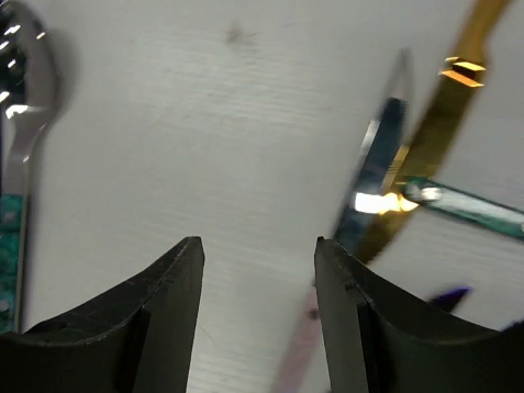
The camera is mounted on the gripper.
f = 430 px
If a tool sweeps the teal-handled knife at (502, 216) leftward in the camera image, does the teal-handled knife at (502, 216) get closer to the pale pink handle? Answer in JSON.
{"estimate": "yes"}
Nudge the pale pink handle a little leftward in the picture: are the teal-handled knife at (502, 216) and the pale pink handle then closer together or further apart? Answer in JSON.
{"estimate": "further apart"}
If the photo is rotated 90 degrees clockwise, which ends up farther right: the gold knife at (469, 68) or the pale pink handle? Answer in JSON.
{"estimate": "the gold knife"}
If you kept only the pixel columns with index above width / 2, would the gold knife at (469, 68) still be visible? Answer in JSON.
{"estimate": "yes"}
